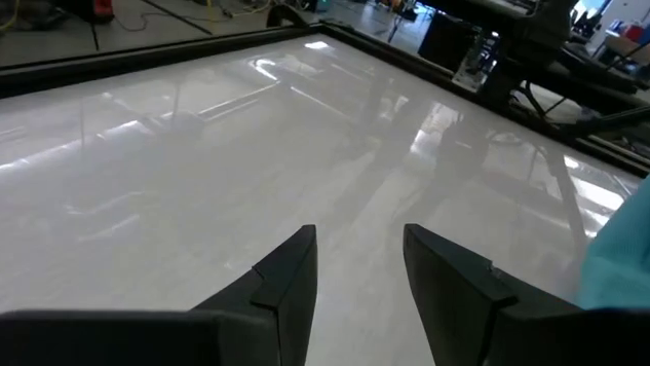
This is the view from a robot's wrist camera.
The camera sees the spot at pixel (71,23) at a depth of 205cm.
The camera sees the spot at pixel (304,326) at a depth of 8cm.
From the camera's viewpoint, the farther of the spot at pixel (88,26) and the spot at pixel (467,116) is the spot at pixel (88,26).
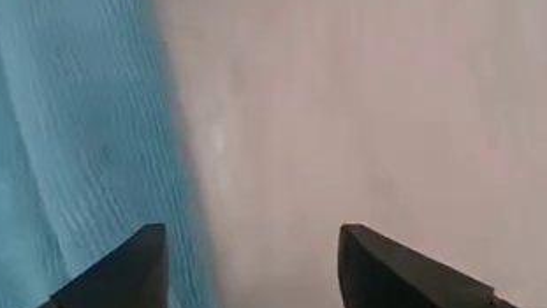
The camera sees the spot at pixel (87,39) at a depth of 17cm.
The camera sees the spot at pixel (452,275) at a depth of 9cm.
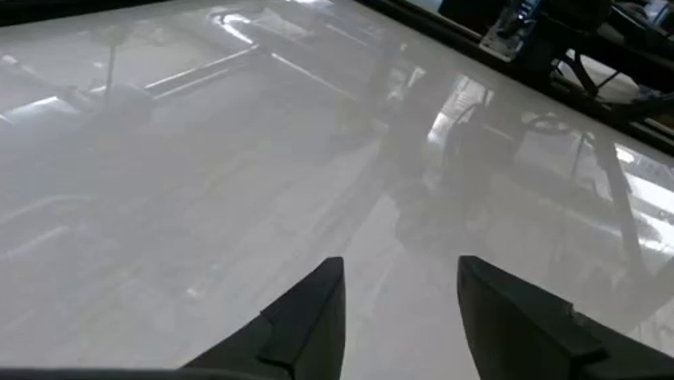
The camera sees the spot at pixel (218,165) at a depth of 27cm.
The camera sees the spot at pixel (305,357) at a depth of 6cm.
